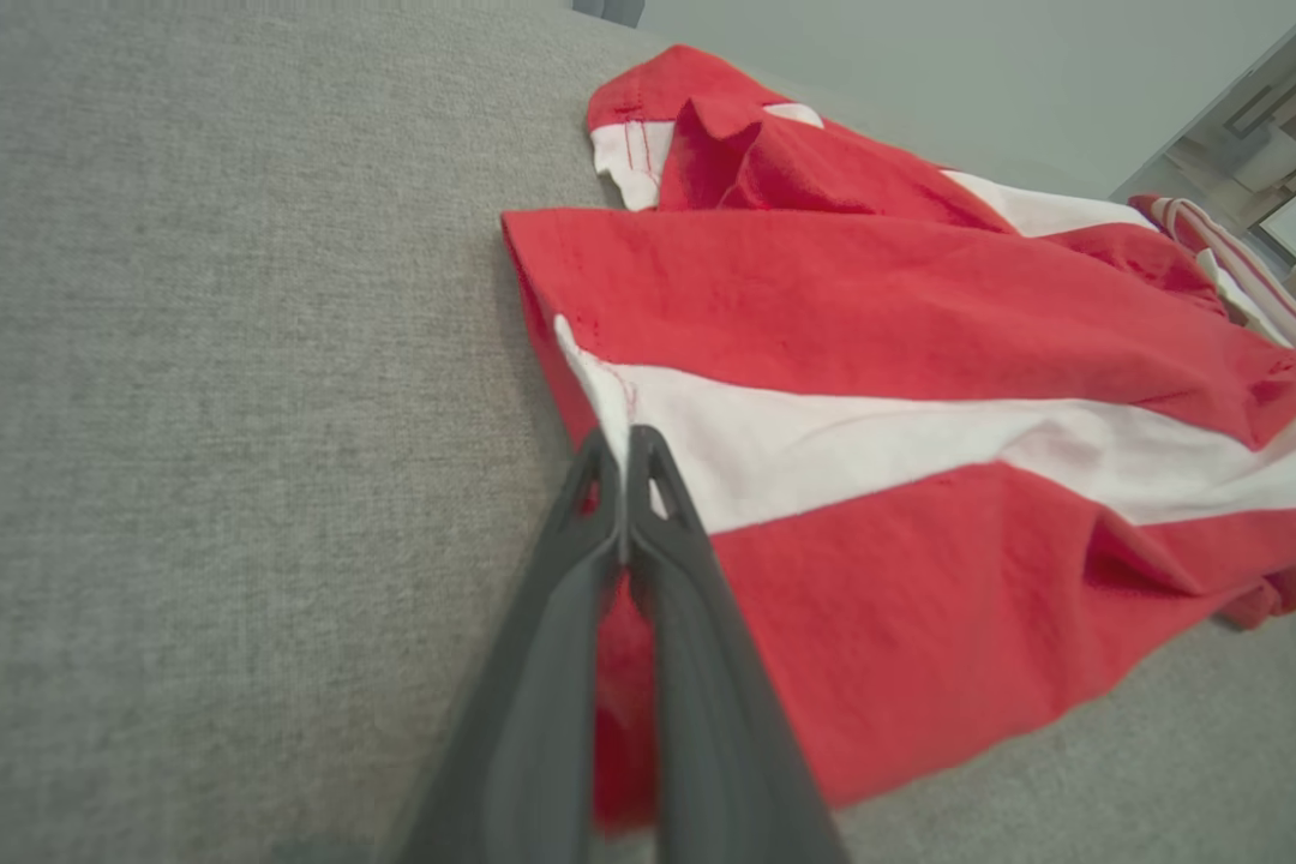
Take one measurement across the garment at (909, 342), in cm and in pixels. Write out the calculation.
Real size ≈ 20.1 cm
Opposite edges: (708, 55), (1134, 662)
Apparent size = sqrt((1134 - 708)^2 + (662 - 55)^2) = 742 px
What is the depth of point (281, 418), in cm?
10.1
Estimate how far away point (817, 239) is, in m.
0.147
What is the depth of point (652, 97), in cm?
18.1
